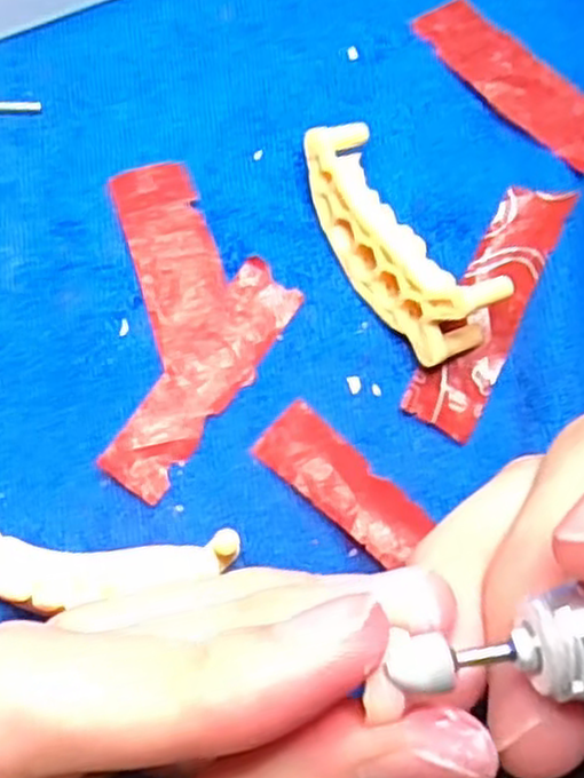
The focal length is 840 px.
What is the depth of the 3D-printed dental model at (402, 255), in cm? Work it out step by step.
Edges: (304, 143), (483, 336)
True size ≈ 5.8 cm
Apparent size = sqrt((483 - 304)^2 + (336 - 143)^2) = 263 px
Distance from the camera = focal length * true size / apparent size = 840 * 5.8 / 263 = 18.5 cm
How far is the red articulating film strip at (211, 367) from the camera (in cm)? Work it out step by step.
Edges: (269, 270), (110, 479)
True size ≈ 5.8 cm
Apparent size = sqrt((269 - 110)^2 + (479 - 270)^2) = 263 px
Distance from the camera = focal length * true size / apparent size = 840 * 5.8 / 263 = 18.5 cm
